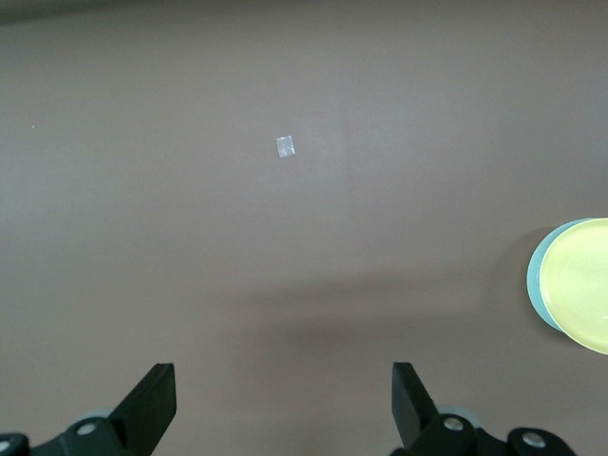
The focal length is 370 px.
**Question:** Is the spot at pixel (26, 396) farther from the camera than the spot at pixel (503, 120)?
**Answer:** Yes.

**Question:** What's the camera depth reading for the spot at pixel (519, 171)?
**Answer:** Around 0.539 m.

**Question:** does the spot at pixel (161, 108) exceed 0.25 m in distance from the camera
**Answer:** Yes.

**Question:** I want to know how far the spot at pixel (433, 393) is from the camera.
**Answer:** Around 0.580 m.

